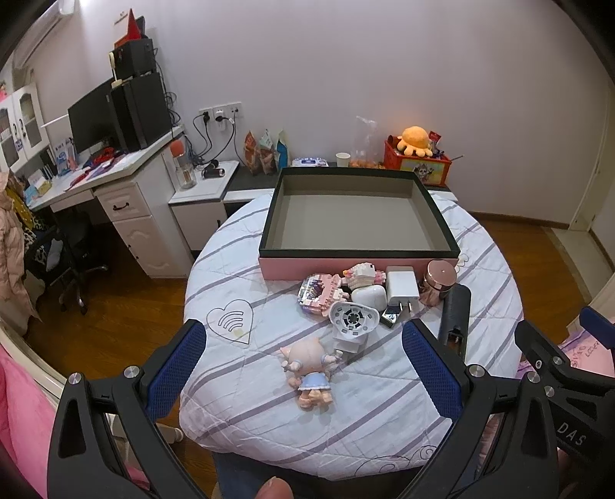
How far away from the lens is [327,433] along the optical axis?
179 mm

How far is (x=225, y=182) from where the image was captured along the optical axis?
1.046 meters

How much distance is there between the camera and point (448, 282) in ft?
0.820

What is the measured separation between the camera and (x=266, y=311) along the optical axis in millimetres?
282

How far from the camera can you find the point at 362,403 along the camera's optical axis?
19.8 cm

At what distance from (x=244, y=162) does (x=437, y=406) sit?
1.339 meters

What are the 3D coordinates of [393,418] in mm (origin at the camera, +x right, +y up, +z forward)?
(93, -166, 182)

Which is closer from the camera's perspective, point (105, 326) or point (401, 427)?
point (401, 427)

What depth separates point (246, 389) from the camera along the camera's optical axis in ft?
0.705

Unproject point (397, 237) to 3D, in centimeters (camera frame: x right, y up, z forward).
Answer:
(15.6, 2.5, 36.1)

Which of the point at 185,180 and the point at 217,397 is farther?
the point at 185,180

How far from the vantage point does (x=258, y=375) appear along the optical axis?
22.6 centimetres

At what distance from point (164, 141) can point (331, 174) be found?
0.911 metres

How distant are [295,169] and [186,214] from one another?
803 millimetres

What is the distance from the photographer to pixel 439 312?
265 millimetres

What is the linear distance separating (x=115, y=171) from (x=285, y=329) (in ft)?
3.040

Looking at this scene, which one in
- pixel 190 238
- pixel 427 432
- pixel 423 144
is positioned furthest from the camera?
pixel 190 238

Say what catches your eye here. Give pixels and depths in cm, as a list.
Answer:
- doll (309, 365): 21.5 cm
- round table (231, 403): 20.4 cm
